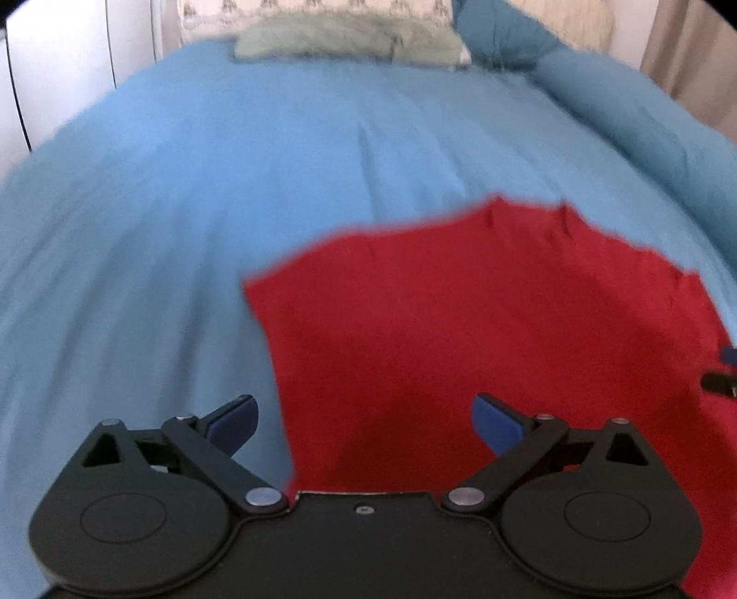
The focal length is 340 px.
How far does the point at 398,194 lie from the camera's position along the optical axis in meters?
0.291

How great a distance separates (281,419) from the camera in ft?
0.525

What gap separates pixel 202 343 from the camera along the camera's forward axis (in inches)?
7.02

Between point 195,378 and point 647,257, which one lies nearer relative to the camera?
point 195,378

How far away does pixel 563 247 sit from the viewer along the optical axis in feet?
0.867

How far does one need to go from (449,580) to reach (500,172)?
40.1 cm

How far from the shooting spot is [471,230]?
0.259 m

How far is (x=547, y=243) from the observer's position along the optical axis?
0.264 m

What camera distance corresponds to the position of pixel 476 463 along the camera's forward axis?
14.8 cm

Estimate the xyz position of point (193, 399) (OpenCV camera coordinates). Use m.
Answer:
(-0.090, 0.039, 0.159)

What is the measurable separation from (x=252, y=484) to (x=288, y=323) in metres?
0.128

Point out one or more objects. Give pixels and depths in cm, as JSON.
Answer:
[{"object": "red garment", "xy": [484, 332], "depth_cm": 19.5}]

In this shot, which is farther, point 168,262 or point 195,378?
point 168,262

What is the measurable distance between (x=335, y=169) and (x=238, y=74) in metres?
0.505

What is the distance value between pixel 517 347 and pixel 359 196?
7.13 inches

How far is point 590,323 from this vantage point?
0.688ft

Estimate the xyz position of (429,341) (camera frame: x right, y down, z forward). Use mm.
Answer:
(34, 10, 187)
